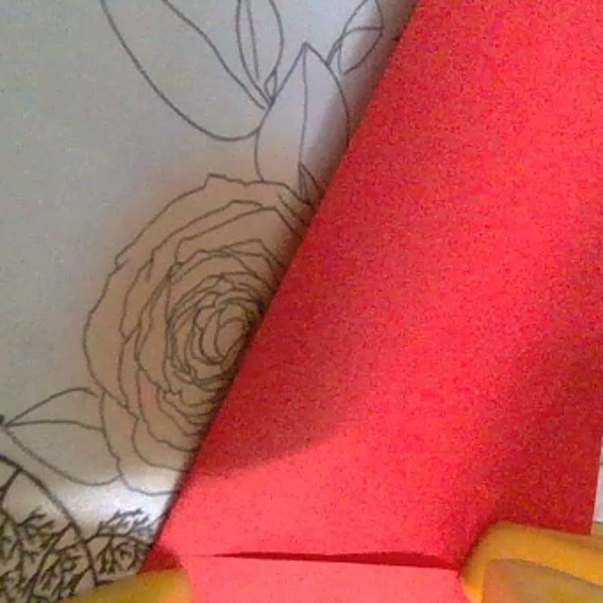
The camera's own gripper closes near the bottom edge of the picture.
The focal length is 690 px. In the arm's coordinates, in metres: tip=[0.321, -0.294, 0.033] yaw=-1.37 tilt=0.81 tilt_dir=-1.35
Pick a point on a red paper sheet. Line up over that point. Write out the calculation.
Red paper sheet: at (414, 405)
Going straight down, the gripper lands at: (272, 552)
Error right in the image ≈ 0.028 m
Error up in the image ≈ 0.015 m
Image right, in the arm's axes = (cos(yaw), sin(yaw)) = (cos(-1.37), sin(-1.37)) = (0.199, -0.980)
Image up, in the arm's axes = (-sin(yaw), cos(yaw)) = (0.980, 0.199)
Move = error right × image right + error up × image up = 0.028 × (0.199, -0.980) + 0.015 × (0.980, 0.199) = (0.020, -0.024) m
Target = tip + move = (0.321, -0.294) + (0.020, -0.024) = (0.341, -0.318) m
Length of the move = √(0.020² + (-0.024)²) = 0.031 m
Already lined up (within 0.02 m)? 0.031 ≥ 0.02, so no
